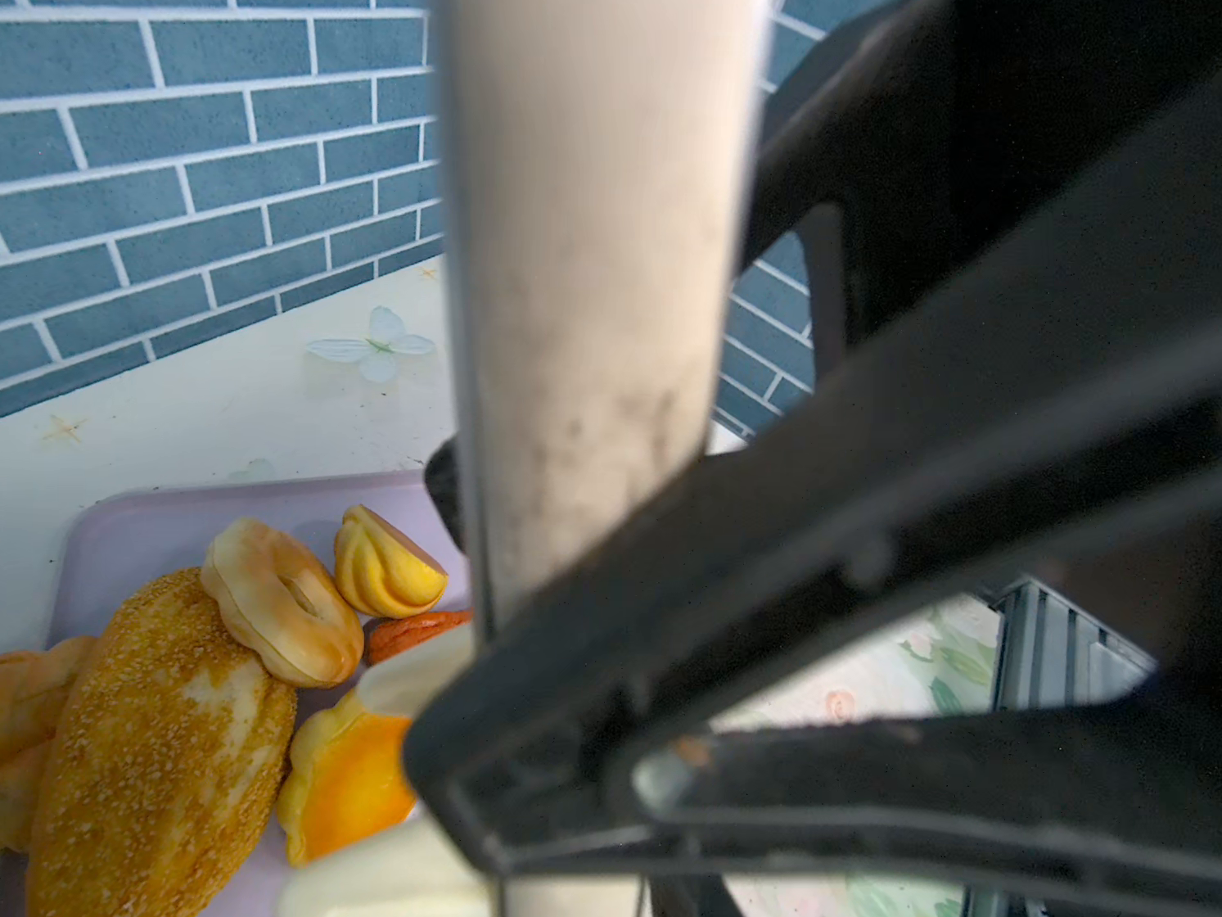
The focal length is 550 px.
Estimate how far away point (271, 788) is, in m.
0.266
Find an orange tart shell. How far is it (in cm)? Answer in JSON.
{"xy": [350, 777], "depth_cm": 26.3}
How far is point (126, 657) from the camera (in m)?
0.248
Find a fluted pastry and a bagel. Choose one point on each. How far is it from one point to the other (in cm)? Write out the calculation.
Fluted pastry: at (389, 574), depth ≈ 32.1 cm
Bagel: at (282, 603), depth ≈ 28.5 cm
Offset in the image plane ≈ 4.4 cm
Depth offset = 32.1 - 28.5 = 3.6 cm
Distance = sqrt(offset in the image plane^2 + depth offset^2) = sqrt(4.4^2 + 3.6^2) = 5.7 cm
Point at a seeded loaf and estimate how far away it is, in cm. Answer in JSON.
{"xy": [154, 761], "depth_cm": 22.9}
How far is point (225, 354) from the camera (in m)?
0.490
